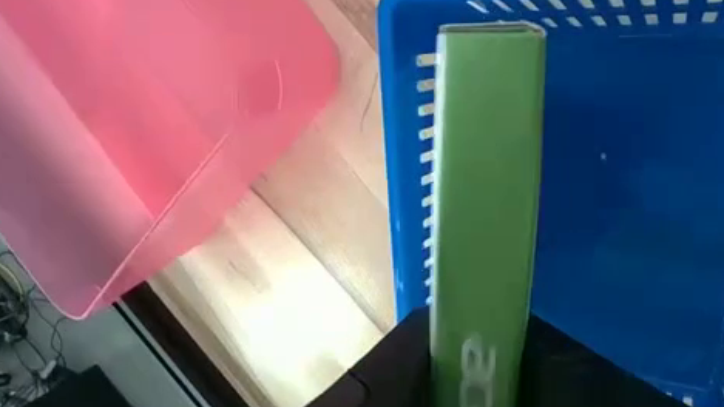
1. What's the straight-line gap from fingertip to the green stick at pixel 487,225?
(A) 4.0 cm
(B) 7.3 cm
(A)
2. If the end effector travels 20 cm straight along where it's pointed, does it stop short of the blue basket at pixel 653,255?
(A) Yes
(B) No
(B)
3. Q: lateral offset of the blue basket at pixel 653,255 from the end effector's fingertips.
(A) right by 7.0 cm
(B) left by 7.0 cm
(A)
